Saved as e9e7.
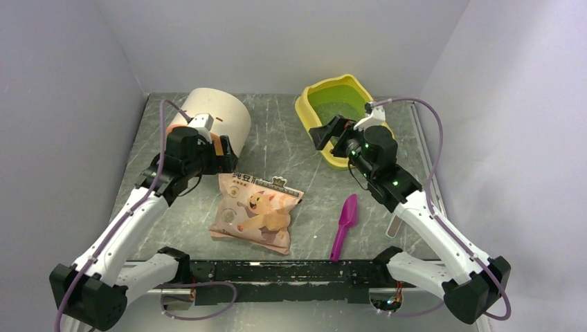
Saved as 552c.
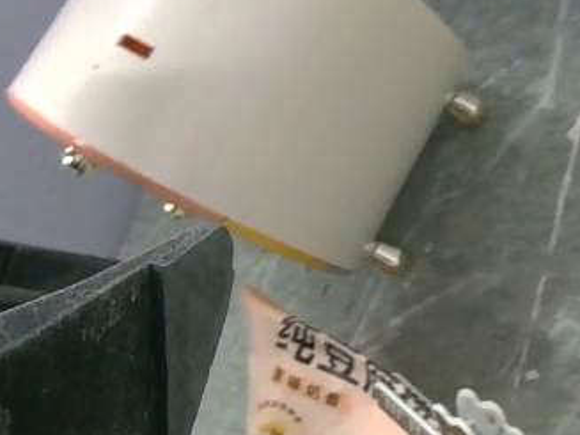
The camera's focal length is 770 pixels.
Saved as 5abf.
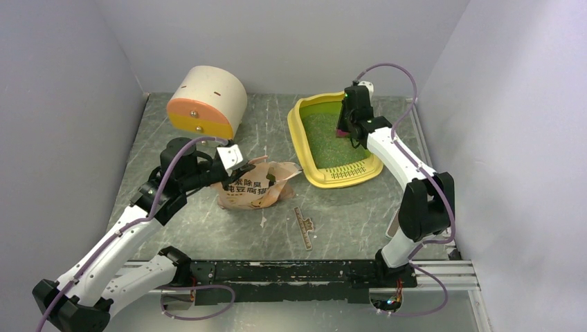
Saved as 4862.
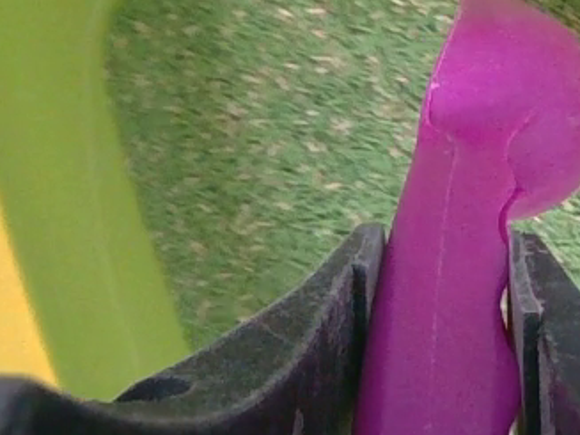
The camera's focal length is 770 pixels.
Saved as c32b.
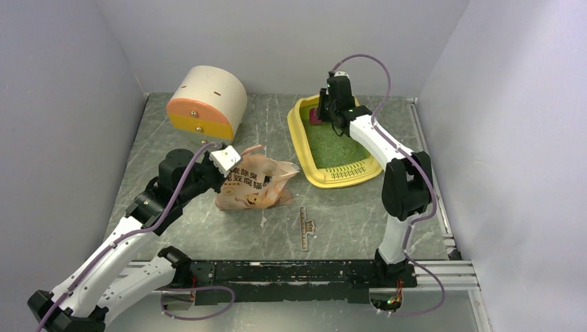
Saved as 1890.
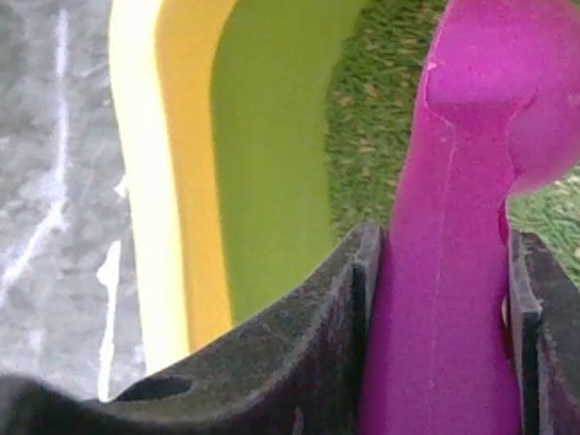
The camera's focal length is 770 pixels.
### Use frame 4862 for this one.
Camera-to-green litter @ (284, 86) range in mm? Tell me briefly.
Roughly 311 mm from the viewpoint.

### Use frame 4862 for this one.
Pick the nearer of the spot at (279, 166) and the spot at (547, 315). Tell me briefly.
That would be the spot at (547, 315).

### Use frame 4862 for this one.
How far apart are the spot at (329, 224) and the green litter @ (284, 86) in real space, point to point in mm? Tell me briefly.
It comes to 58 mm.

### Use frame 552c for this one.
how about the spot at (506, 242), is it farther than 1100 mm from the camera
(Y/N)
N.

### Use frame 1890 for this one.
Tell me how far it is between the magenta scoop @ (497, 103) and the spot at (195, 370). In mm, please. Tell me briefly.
About 105 mm apart.

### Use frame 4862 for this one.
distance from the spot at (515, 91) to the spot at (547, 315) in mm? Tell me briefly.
Estimated: 86 mm.

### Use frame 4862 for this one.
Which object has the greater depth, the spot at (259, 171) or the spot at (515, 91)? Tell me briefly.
That would be the spot at (259, 171).

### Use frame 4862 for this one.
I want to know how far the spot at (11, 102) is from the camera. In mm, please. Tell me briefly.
Looks like 308 mm.

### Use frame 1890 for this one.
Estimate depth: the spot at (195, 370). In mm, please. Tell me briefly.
Approximately 87 mm.

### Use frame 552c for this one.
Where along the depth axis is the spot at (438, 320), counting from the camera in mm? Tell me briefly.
It's roughly 524 mm from the lens.

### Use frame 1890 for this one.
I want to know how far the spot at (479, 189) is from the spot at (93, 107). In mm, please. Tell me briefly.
Approximately 270 mm.

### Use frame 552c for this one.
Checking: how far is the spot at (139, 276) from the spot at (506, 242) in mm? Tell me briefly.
approx 412 mm

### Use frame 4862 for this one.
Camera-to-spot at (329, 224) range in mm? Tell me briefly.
Depth: 308 mm.

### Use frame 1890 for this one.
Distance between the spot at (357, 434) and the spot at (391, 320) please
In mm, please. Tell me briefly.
About 26 mm apart.

